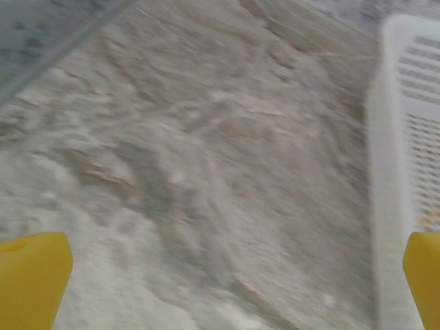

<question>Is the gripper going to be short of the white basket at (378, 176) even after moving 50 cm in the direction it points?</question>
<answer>Nope.</answer>
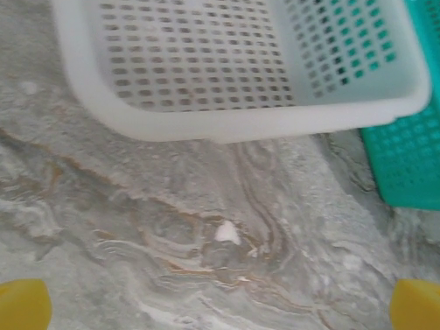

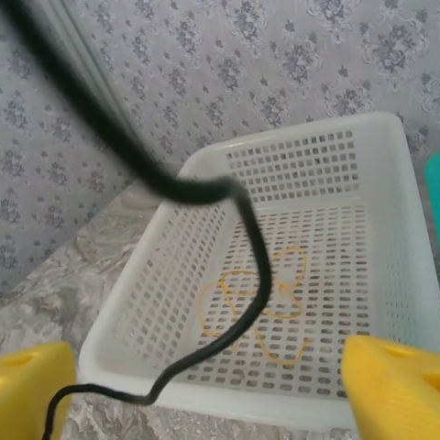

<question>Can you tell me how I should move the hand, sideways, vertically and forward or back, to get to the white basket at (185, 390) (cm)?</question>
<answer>Left 1.3 cm / down 12.9 cm / forward 9.5 cm.</answer>
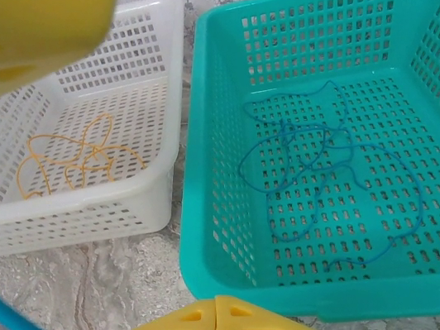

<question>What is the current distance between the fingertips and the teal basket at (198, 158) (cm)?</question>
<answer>About 12.8 cm.</answer>
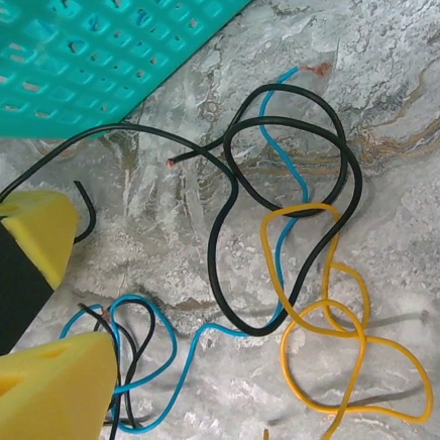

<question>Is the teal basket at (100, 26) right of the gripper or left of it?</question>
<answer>Left.</answer>
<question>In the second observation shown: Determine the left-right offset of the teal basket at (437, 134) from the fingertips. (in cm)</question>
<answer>Right 17.9 cm.</answer>
